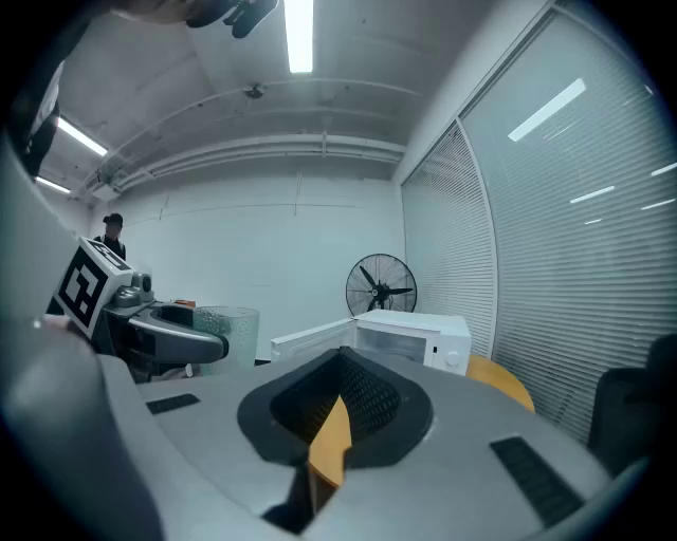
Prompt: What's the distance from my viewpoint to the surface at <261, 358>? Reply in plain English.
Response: Measured from the camera, the surface at <261, 358> is 174.7 cm away.

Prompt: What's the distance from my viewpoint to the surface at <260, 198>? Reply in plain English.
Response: Measured from the camera, the surface at <260, 198> is 189.0 cm away.

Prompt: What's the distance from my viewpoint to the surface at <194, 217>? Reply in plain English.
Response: Measured from the camera, the surface at <194, 217> is 177.1 cm away.

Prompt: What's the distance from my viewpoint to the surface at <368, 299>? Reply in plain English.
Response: Measured from the camera, the surface at <368, 299> is 160.3 cm away.

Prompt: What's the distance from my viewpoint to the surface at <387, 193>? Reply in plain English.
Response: Measured from the camera, the surface at <387, 193> is 205.4 cm away.

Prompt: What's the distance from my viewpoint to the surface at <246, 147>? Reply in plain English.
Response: Measured from the camera, the surface at <246, 147> is 149.2 cm away.

